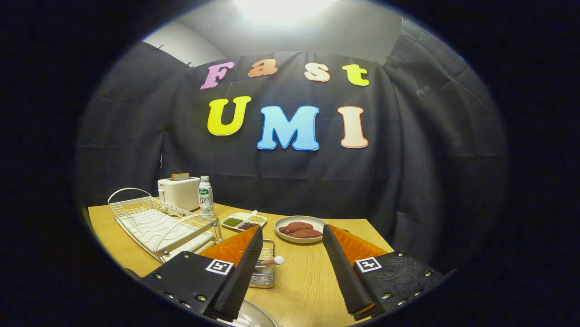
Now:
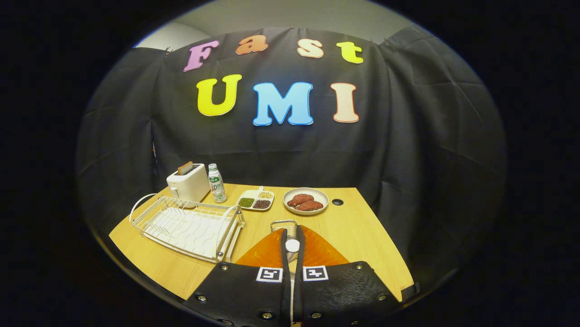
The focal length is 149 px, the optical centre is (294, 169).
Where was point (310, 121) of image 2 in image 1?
[315, 146]
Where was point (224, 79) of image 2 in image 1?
[234, 100]
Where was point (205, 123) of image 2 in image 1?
[212, 142]
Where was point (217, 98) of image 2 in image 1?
[226, 118]
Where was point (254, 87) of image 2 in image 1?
[262, 109]
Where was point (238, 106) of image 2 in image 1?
[245, 127]
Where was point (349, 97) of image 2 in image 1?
[357, 121]
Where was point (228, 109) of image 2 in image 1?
[235, 130]
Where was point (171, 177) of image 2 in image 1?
[162, 180]
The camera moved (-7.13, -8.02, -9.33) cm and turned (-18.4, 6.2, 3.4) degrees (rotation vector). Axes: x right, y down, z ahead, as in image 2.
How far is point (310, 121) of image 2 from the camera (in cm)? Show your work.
Same point in image 1: (315, 146)
Lens distortion: too large to triangulate
Depth: about 81.3 cm
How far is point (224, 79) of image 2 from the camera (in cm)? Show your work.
Same point in image 1: (234, 100)
Lens distortion: too large to triangulate
Depth: about 67.9 cm
